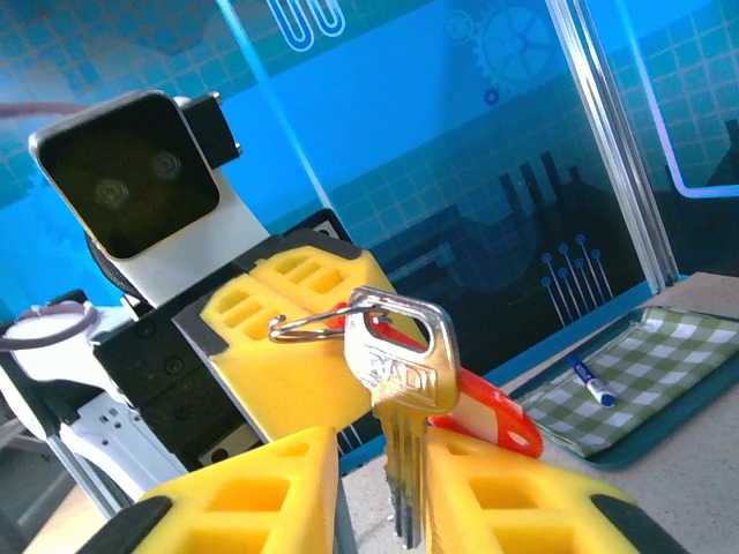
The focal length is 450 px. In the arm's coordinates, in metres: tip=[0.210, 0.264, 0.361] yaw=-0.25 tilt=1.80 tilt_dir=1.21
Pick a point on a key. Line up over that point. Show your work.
Key: pixel (411, 383)
Going straight down, the gripper lands at: (377, 449)
Offset right in the picture ~ 0.013 m
Offset up in the picture ~ -0.009 m (measured in the arm's xy plane; from this camera angle, the point appears above the landing spot)
Picture right, in the arm's axes = (cos(yaw), sin(yaw)) = (cos(-0.25), sin(-0.25)) = (0.969, -0.247)
Picture up, in the arm's axes = (-sin(yaw), cos(yaw)) = (0.247, 0.969)
Move = offset right * picture right + offset up * picture up = 0.013 * (0.969, -0.247) + (-0.009) * (0.247, 0.969) = (0.010, -0.012) m
Target = tip + move = (0.210, 0.264) + (0.010, -0.012) = (0.220, 0.252) m
Length of the move = sqrt(0.010**2 + (-0.012)**2) = 0.016 m
Lined up before the move (within 0.02 m)? 0.016 < 0.02, so yes
